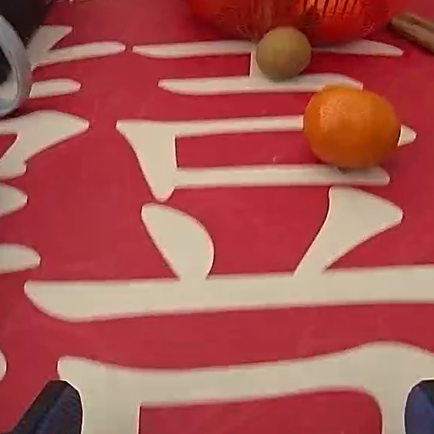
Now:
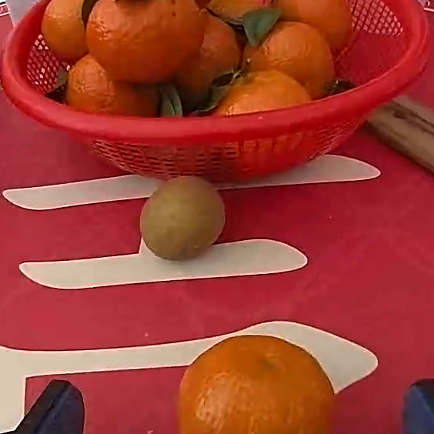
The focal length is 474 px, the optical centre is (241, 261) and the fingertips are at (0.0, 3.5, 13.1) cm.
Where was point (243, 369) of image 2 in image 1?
[350, 91]
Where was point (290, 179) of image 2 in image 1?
[347, 50]
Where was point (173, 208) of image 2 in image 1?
[277, 40]
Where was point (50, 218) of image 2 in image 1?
[174, 61]
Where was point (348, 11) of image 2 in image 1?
out of view
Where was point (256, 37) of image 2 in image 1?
out of view
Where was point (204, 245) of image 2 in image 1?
[296, 70]
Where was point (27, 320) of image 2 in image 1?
[169, 108]
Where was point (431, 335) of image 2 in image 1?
out of view
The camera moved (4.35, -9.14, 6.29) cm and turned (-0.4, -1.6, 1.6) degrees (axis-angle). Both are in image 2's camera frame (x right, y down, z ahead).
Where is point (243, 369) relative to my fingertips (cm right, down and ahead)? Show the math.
Same point in image 1: (350, 91)
Lens distortion: significant, but it mostly cancels in the depth
Corrected for the turn = (350, 91) rotated by (0.4, 1.6, -1.6) degrees = (359, 83)
Parallax in y = 83 − 369 = -286 px
Pixels from centre = 83 − 261 = -178 px
Depth = (focal length × move down − pixels from centre × move ahead) / parallax = (474 × (-9.14) − (-178) × 6.29) / (-286) = (-4332.36 − (-1119.62)) / (-286) = -3212.74 / (-286) = 11.2 cm
Right of the camera = (x − centre x) × depth / focal length = (243 − 241) × 11.2 / 474 = 0.0 cm
Down from the camera = (y − centre y) × depth / focal length = (369 − 261) × 11.2 / 474 = 2.6 cm
From the fingertips = (right, down, depth) − fingertips = (0.0, 2.6, 11.2) − (0.0, 3.5, 13.1) = (0.0, -0.9, -1.9) cm
Between the fingers? maybe
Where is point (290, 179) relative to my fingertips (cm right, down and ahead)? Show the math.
Same point in image 1: (347, 50)
Lens distortion: too large to triangulate
Depth ≈ 17.9 cm
Right of the camera = (x − centre x) × depth / focal length = (290 − 241) × 17.9 / 474 = 1.9 cm
Down from the camera = (y − centre y) × depth / focal length = (179 − 261) × 17.9 / 474 = -3.1 cm
From the fingertips = (right, down, depth) − fingertips = (1.9, -3.1, 17.9) − (0.0, 3.5, 13.1) = (1.9, -6.6, 4.8) cm
Between the fingers? no
